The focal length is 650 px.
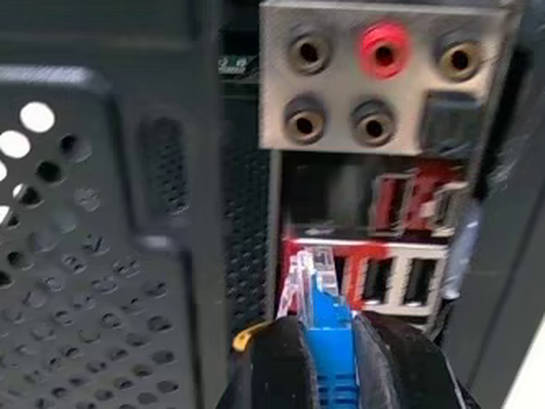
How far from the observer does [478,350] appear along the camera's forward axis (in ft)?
0.429

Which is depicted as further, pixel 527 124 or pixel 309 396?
pixel 527 124

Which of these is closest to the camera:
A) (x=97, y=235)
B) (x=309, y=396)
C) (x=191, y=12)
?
(x=309, y=396)

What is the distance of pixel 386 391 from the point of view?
0.071 metres

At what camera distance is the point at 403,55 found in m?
0.102

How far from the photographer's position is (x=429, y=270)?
0.128 meters

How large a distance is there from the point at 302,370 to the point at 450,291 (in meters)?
0.060

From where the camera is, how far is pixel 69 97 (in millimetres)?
104

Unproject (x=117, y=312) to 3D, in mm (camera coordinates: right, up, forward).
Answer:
(-32, -23, 133)

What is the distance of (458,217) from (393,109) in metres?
0.026

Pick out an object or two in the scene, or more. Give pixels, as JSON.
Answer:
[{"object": "blue ethernet cable", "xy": [332, 376]}]

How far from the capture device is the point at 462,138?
0.108 meters

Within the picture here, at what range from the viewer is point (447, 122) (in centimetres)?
10.7

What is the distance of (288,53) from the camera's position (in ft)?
0.339

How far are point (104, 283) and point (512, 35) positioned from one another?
8.7 centimetres

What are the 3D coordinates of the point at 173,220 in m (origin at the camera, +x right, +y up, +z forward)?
(-0.018, -0.003, 0.120)

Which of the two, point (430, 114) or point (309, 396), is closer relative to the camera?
point (309, 396)

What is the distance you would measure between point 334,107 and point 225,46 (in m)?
0.020
